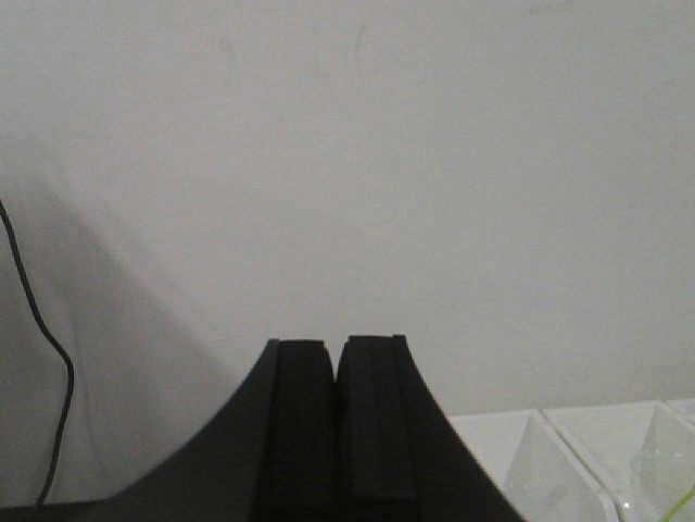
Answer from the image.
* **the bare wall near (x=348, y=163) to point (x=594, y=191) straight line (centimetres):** 33
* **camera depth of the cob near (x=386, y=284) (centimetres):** no cob in view
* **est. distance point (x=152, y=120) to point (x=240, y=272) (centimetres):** 23
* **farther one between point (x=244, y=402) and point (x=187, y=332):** point (x=187, y=332)
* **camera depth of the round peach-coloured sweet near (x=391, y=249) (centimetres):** not in frame
